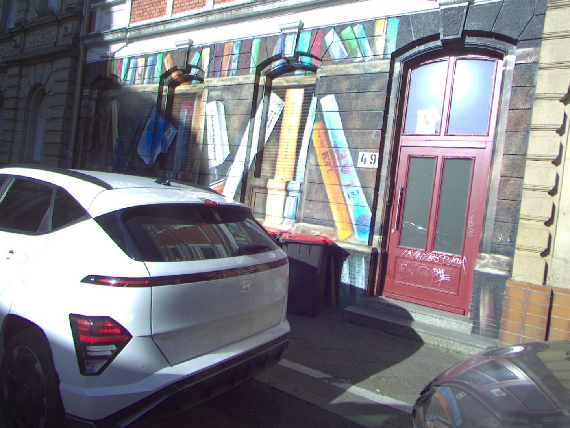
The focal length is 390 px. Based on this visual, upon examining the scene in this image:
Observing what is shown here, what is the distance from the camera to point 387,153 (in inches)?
221

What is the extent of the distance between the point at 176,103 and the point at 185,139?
824mm

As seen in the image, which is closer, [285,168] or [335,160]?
[335,160]

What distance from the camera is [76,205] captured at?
2.42 metres

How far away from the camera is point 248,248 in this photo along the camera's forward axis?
2567 millimetres

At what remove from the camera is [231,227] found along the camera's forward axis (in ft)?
9.24

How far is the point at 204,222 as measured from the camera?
9.17 feet

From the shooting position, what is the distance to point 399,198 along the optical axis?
18.4 feet

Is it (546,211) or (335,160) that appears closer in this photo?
(546,211)

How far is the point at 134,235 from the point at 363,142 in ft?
13.4

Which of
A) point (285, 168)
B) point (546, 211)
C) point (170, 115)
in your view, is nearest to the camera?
point (546, 211)

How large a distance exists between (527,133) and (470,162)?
0.81 m

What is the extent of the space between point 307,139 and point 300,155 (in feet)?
0.91

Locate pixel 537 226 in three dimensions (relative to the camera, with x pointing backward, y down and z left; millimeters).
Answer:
(-4298, 141, -2879)

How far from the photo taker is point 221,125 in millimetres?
7283

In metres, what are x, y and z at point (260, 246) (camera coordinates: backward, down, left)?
(-2.76, 0.22, 0.17)

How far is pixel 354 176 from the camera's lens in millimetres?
5738

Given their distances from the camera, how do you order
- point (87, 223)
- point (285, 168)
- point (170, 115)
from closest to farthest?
1. point (87, 223)
2. point (285, 168)
3. point (170, 115)

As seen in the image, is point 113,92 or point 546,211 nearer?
point 546,211

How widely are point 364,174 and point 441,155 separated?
110cm

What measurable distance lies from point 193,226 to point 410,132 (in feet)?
13.7

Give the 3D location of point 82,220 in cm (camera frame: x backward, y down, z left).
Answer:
(-232, 4, 118)

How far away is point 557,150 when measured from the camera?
4.20m
